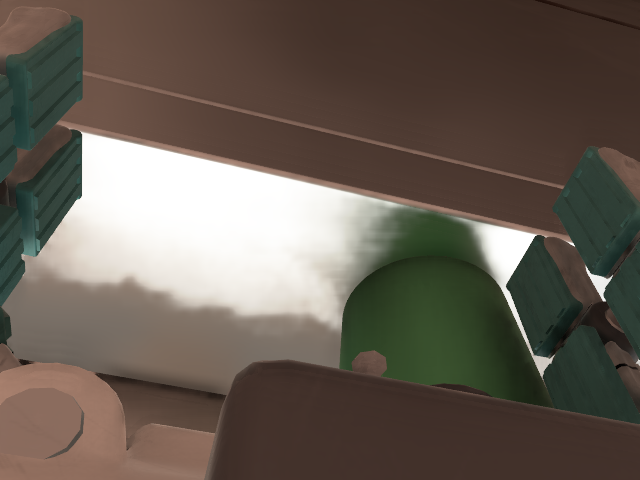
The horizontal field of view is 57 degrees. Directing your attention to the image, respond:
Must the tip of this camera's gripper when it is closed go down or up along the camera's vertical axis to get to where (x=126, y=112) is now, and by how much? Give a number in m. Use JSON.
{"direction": "up", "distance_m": 0.020}

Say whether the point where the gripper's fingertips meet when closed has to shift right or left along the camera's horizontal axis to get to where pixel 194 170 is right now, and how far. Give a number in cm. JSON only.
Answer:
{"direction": "left", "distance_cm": 3.8}

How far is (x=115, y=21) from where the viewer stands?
23.1cm

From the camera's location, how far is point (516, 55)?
34.5cm

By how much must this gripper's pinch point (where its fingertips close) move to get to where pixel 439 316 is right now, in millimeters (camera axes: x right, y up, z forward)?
(31, -39, 11)

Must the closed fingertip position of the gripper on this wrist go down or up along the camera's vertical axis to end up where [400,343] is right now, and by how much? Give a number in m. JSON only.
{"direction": "down", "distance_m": 0.045}

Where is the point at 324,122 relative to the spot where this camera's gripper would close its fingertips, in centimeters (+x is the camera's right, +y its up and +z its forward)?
(0.0, 2.3, 5.6)

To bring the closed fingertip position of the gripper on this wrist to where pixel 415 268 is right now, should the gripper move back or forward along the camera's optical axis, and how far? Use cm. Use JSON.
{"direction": "forward", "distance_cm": 3.1}

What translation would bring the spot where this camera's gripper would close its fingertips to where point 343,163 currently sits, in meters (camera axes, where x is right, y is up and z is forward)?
(0.006, 0.006, 0.035)

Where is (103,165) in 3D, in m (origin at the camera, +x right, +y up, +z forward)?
(-0.063, 0.022, 0.170)

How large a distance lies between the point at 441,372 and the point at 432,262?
4.6 cm

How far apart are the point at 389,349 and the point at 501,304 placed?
42 millimetres

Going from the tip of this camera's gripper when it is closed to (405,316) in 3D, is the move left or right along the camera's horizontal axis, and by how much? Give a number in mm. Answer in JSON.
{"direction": "right", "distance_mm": 23}

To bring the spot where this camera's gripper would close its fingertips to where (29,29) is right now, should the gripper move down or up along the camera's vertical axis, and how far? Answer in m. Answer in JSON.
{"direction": "up", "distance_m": 0.023}

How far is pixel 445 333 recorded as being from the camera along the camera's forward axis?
15.4 cm

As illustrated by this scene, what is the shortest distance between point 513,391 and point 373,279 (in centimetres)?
5.9

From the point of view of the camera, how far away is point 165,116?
0.18 metres

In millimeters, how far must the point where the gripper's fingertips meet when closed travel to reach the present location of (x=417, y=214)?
42

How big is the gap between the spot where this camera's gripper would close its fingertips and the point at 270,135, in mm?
45

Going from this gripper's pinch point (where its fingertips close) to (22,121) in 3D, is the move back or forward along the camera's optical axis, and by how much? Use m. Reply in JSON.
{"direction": "back", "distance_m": 0.037}
